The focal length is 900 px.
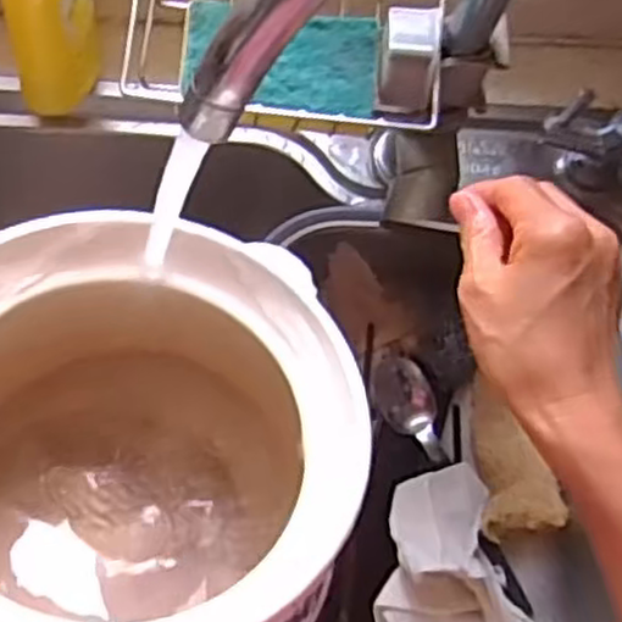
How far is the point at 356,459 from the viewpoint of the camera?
383 millimetres

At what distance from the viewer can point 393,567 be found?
60.8 cm

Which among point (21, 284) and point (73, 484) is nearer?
point (21, 284)

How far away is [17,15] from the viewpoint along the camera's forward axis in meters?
0.513

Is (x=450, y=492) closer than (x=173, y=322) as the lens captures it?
No

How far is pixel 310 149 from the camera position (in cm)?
61.7

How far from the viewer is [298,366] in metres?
0.423

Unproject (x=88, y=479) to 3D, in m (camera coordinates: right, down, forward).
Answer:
(-0.123, 0.093, 0.494)

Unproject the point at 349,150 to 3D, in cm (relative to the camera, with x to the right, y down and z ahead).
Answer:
(2.6, -11.0, 61.5)

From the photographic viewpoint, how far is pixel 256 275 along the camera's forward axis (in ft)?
1.440

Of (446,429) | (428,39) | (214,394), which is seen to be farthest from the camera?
(446,429)

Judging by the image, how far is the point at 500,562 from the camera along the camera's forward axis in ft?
2.101

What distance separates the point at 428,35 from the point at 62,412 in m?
0.290

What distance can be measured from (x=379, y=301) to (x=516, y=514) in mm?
173

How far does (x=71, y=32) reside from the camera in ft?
1.759

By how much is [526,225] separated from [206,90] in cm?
16.1

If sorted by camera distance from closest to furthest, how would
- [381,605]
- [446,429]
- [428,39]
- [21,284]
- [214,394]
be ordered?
[21,284], [428,39], [214,394], [381,605], [446,429]

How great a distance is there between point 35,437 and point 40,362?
0.044 meters

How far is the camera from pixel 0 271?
1.342ft

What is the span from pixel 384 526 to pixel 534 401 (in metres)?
0.255

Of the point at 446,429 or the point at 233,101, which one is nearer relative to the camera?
the point at 233,101

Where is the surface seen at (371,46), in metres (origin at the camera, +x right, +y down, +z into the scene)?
(0.033, -0.145, 0.492)

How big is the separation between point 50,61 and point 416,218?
0.807ft
